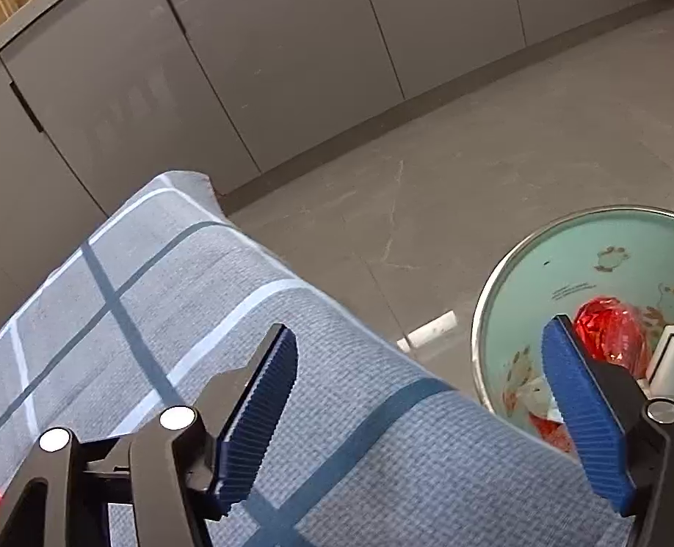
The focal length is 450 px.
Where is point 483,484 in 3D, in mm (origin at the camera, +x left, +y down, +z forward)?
(-47, 74, 138)

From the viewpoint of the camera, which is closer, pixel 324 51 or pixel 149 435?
pixel 149 435

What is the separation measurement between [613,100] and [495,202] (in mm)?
467

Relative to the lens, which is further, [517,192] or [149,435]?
[517,192]

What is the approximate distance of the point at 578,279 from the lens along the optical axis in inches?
13.84

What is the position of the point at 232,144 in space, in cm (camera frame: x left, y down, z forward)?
(26.9, -31.3, 108.8)

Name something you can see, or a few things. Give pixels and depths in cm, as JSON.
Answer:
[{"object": "grey checked cloth", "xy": [142, 318], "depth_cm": 27.3}]

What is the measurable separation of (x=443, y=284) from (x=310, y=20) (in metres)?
0.664

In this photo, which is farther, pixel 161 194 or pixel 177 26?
pixel 177 26

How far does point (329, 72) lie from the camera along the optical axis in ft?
3.378

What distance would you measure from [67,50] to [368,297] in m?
0.868

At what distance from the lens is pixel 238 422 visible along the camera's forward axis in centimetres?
8.5

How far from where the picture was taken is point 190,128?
102.6 centimetres

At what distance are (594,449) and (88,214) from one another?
125.6 centimetres

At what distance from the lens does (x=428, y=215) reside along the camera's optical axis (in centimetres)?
95.5

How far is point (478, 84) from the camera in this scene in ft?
3.796

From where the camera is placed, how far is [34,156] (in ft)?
3.077

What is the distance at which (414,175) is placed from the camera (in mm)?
1054
